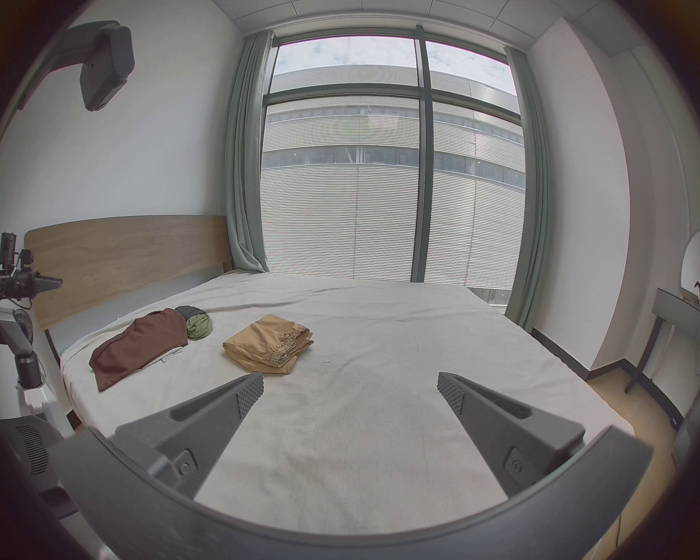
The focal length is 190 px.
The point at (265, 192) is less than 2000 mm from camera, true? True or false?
True
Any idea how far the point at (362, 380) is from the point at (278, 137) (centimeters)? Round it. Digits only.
185
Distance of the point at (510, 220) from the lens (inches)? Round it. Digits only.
50
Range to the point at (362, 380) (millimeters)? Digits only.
452
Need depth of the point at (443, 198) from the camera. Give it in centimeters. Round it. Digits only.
132
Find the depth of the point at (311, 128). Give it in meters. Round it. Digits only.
1.31
